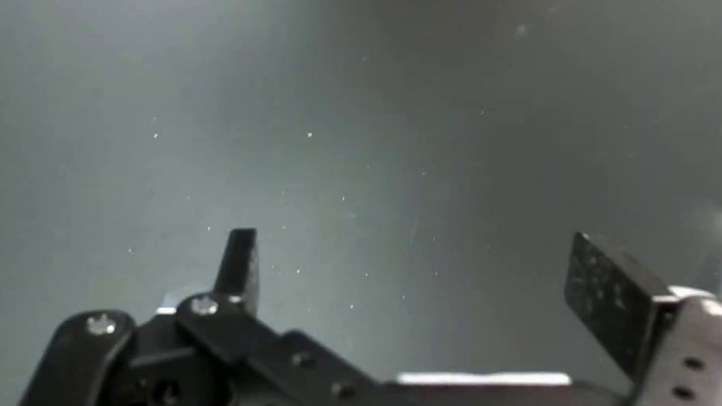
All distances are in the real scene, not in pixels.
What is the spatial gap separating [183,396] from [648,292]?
0.331 feet

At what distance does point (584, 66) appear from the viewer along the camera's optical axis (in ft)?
1.649

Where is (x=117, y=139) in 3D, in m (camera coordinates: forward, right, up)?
(0.434, -0.190, 0.050)

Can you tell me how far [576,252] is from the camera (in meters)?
0.160

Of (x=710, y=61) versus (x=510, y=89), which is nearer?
(x=510, y=89)

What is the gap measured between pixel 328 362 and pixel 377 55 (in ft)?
1.311

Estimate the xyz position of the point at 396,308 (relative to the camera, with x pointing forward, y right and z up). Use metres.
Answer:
(0.505, 0.029, -0.091)

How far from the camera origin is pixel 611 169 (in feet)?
1.721

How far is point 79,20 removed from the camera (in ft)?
1.357

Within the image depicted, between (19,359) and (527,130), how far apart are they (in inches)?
18.08

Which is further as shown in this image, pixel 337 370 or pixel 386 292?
pixel 386 292

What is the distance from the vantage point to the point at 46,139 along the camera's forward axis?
1.390 feet

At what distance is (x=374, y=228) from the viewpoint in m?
0.490

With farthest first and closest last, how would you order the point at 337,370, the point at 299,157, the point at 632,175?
the point at 632,175
the point at 299,157
the point at 337,370

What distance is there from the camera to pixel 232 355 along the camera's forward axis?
0.320ft

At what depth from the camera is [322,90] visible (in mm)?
460

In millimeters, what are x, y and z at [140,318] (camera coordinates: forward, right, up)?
(462, -181, -94)

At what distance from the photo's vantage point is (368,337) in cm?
50.4

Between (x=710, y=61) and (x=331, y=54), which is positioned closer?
(x=331, y=54)

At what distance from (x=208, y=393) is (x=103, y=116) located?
0.372 m

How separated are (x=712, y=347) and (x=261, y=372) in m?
0.078

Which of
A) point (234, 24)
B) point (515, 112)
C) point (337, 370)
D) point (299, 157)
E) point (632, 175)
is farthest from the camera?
point (632, 175)

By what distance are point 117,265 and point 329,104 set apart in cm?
21.4
